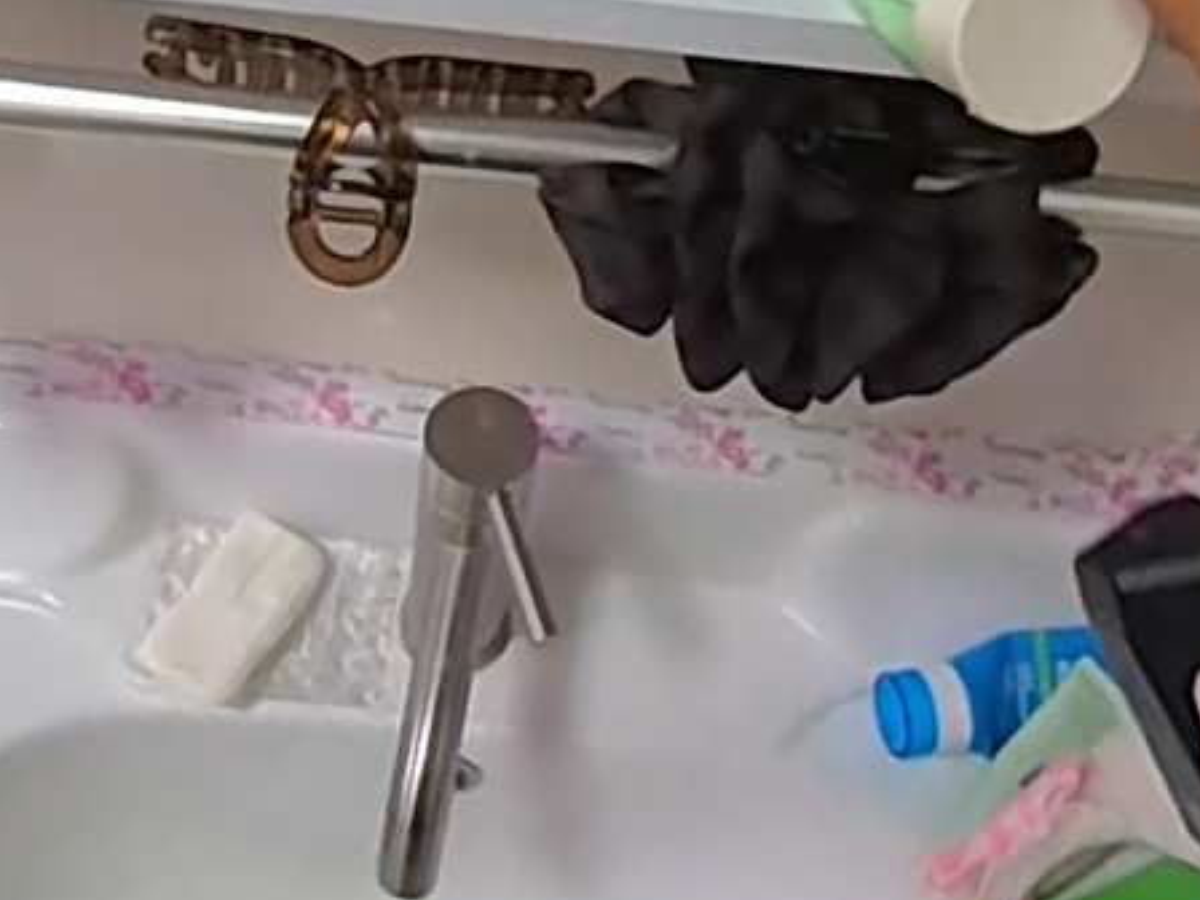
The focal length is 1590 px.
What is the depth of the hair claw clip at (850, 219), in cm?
43.3
